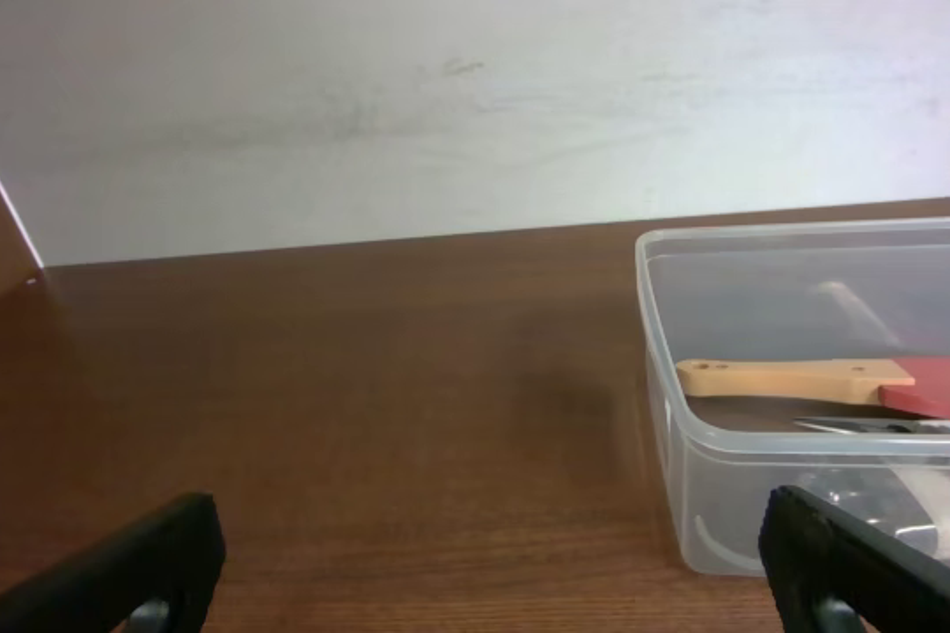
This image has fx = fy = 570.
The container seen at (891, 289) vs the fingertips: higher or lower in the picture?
Higher.
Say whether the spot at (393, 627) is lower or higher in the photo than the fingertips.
Lower.
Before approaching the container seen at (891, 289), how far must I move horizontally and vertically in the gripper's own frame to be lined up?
25.2 cm right and 7.0 cm down.
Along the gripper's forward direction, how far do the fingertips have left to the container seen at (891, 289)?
Approximately 26.3 cm.
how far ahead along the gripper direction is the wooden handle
Approximately 21.3 cm.
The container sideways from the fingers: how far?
25.2 cm right.
